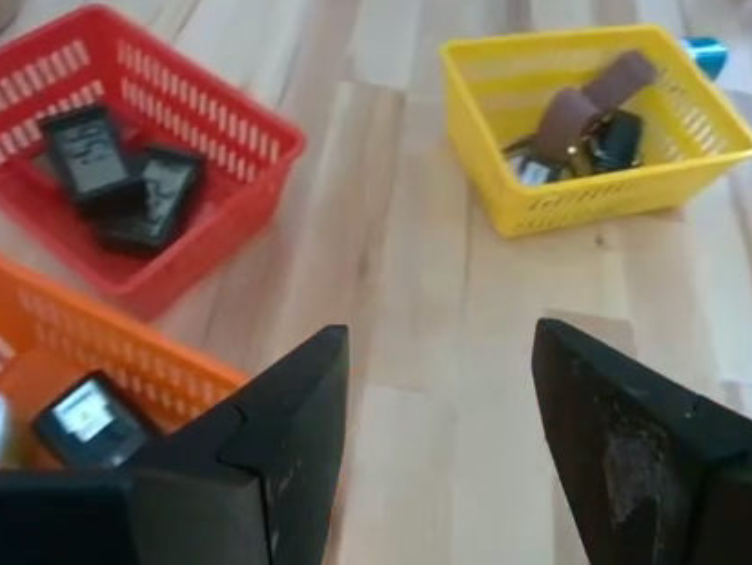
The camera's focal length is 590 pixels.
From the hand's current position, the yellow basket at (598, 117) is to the right.
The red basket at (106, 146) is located 256 millimeters from the end effector's fingertips.
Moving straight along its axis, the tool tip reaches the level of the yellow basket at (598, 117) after 259 millimeters.
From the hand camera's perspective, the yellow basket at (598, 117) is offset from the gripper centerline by 6 millimeters up.
